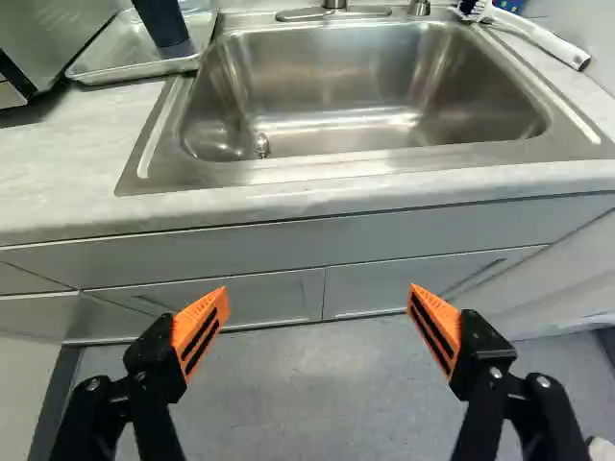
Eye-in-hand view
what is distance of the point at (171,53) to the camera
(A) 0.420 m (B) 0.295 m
(A)
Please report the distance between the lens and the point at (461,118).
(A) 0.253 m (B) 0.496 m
(B)
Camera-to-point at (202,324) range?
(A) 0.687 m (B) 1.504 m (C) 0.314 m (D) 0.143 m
(D)
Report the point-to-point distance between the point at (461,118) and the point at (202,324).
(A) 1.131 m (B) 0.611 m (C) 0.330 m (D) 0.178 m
(B)
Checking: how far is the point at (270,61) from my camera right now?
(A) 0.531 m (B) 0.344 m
(A)
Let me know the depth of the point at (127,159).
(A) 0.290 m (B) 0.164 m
(A)
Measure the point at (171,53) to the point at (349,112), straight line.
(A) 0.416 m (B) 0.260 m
(A)
